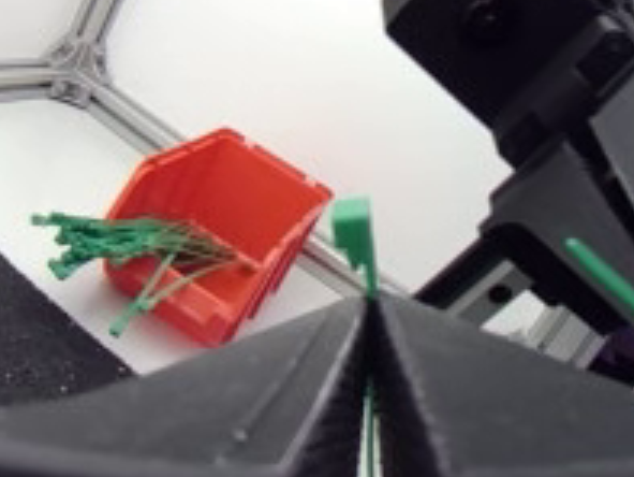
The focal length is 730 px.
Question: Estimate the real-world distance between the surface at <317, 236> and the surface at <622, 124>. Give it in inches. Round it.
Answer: 29 inches

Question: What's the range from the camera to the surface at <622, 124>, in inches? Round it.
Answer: 6 inches

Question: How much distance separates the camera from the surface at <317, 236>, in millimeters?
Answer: 886 millimeters

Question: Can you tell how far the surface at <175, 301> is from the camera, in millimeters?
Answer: 608 millimeters

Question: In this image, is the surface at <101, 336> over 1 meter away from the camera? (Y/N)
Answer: N

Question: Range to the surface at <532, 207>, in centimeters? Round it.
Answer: 16 centimeters

